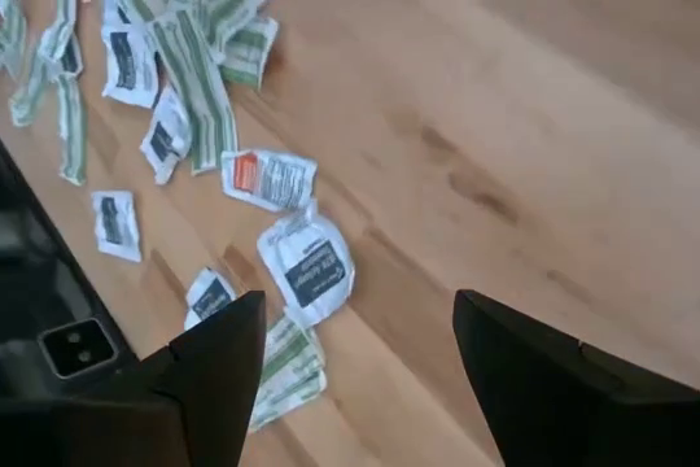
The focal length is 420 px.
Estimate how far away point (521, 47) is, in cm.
14.3
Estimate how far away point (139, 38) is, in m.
0.260
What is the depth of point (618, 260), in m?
0.135
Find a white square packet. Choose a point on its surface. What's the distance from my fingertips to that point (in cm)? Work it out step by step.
Where the fingertips would meet: at (367, 304), depth: about 10.9 cm
White square packet: at (116, 232), depth: about 31.5 cm
Ahead = object depth - fingertip depth = 31.5 - 10.9 = 20.6 cm
Right of the fingertips: about -17.0 cm
Down from the fingertips: about -1.9 cm
Distance = sqrt(ahead^2 + right^2 + down^2) = sqrt(20.6^2 + (-17.0)^2 + (-1.9)^2) = 26.8 cm
